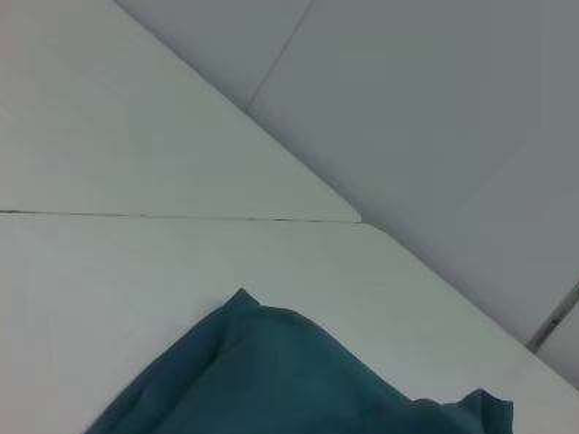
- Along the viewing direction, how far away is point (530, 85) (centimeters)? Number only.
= 82.4
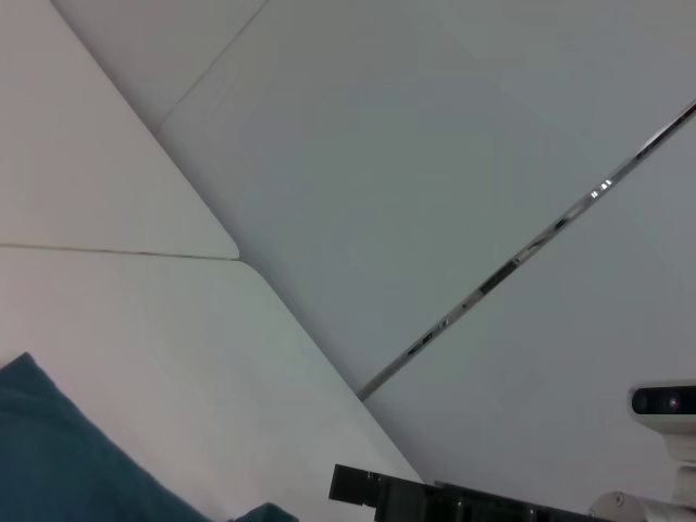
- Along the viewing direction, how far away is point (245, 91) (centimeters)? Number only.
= 72.5
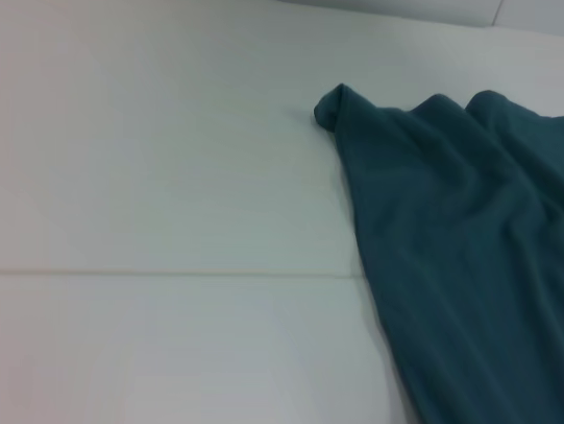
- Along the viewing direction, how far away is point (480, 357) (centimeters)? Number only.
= 36.3
